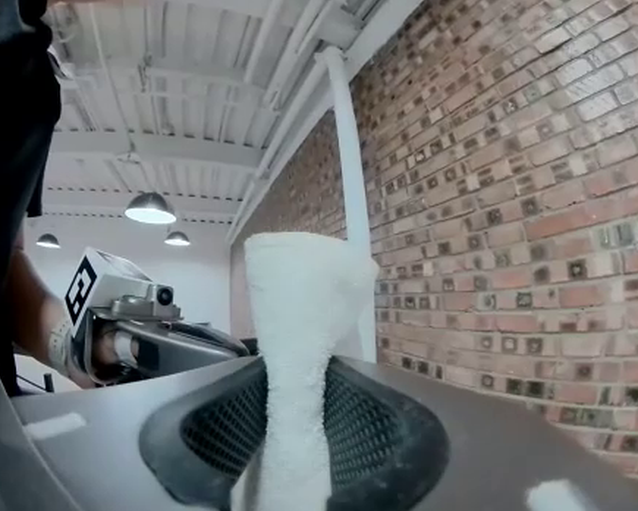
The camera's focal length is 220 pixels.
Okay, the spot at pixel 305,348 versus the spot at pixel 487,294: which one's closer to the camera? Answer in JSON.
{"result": "spot at pixel 305,348"}
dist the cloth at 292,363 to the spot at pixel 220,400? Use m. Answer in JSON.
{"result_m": 0.04}
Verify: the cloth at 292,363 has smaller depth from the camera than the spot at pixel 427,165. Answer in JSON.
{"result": true}
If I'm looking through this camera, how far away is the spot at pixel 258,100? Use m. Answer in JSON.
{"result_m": 1.76}
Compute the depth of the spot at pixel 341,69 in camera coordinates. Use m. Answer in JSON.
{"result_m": 1.08}
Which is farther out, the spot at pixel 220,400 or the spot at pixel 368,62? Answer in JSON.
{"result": "spot at pixel 368,62"}
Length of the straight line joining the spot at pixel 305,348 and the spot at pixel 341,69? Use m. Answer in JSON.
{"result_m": 1.52}
